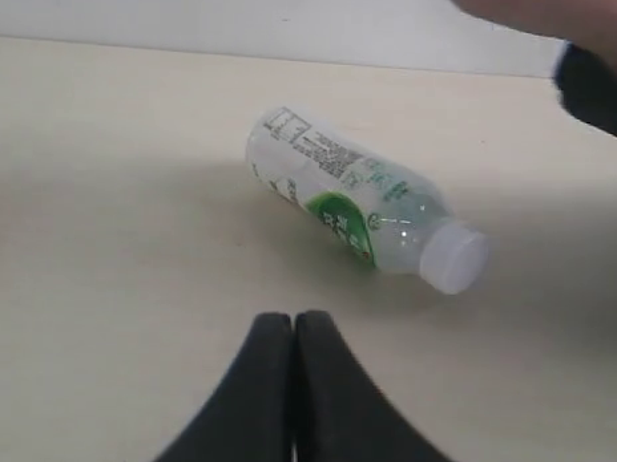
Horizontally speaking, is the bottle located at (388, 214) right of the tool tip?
Yes
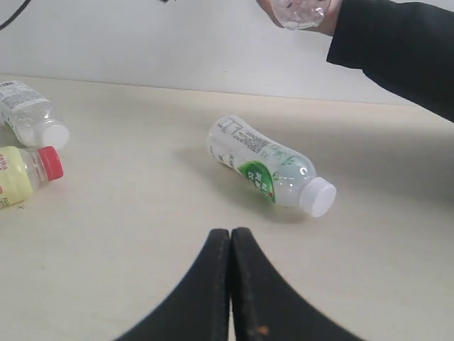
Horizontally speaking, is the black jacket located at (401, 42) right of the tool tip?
Yes
